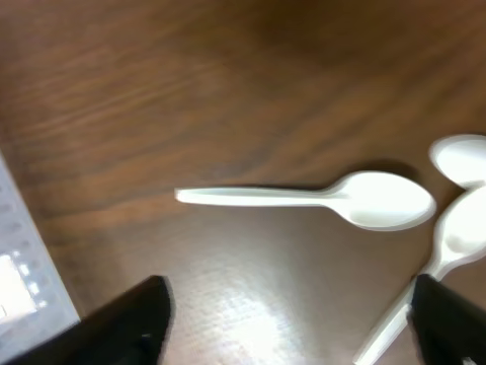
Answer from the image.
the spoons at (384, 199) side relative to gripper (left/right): right
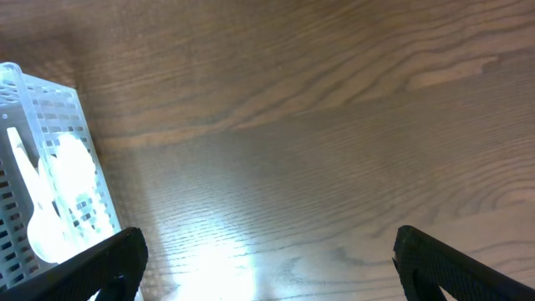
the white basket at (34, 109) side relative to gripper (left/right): left
